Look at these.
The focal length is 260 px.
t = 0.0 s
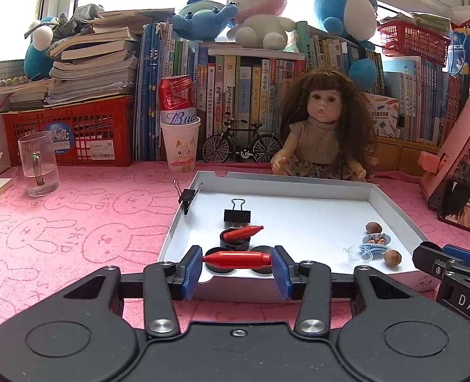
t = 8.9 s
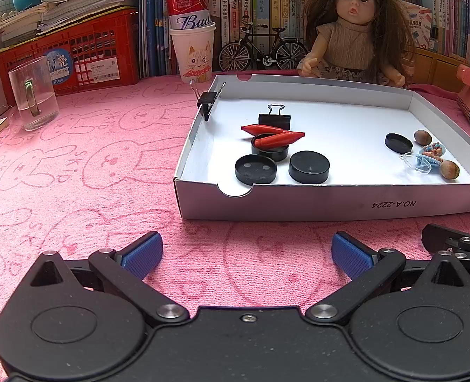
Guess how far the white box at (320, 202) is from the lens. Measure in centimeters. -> 15.7 cm
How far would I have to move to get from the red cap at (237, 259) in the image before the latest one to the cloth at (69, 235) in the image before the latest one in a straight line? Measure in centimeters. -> 24.1 cm
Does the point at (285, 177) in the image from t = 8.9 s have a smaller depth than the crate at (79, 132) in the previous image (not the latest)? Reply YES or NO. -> YES
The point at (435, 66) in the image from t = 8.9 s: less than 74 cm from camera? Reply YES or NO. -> YES
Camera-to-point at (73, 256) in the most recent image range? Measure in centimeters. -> 15.0 cm
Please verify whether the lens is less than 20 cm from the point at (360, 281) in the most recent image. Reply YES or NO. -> YES
